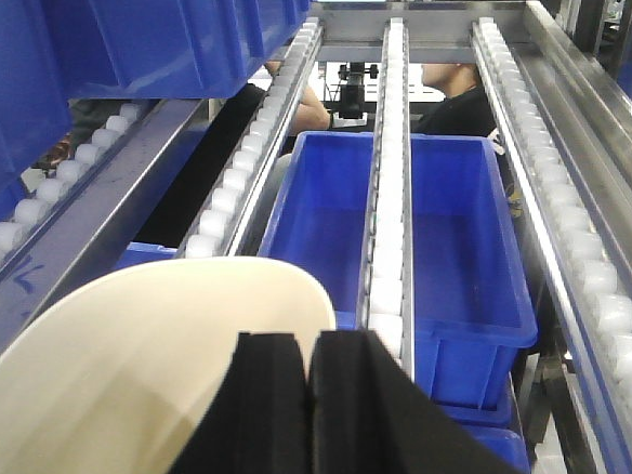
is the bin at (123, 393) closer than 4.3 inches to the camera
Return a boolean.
false
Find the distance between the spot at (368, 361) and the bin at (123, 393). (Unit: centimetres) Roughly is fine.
19 centimetres
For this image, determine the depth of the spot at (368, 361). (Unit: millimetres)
100 millimetres
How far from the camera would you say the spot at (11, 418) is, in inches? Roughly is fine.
8 inches
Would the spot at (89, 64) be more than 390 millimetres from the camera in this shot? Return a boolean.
true
